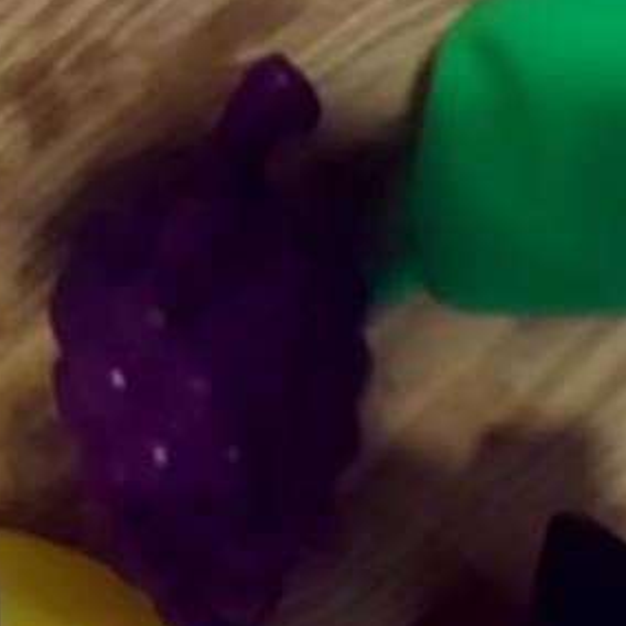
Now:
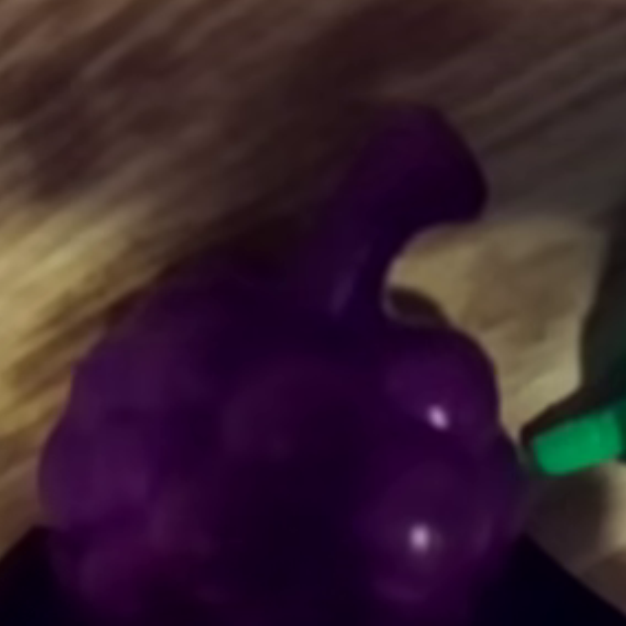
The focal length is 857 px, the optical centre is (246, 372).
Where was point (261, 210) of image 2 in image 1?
[170, 143]
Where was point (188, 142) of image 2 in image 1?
[122, 103]
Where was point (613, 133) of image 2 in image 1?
[394, 64]
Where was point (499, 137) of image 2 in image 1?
[317, 77]
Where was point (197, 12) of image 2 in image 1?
[122, 21]
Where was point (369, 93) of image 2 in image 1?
[231, 60]
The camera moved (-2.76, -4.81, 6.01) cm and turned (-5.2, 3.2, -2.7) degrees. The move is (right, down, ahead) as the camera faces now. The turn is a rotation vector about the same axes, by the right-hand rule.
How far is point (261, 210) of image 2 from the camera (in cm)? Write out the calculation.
In image 1: (170, 143)
Lens distortion: too large to triangulate
Depth by eye ≈ 12.9 cm
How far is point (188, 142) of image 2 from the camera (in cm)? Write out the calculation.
In image 1: (122, 103)
Lens distortion: too large to triangulate
Depth by eye ≈ 12.6 cm
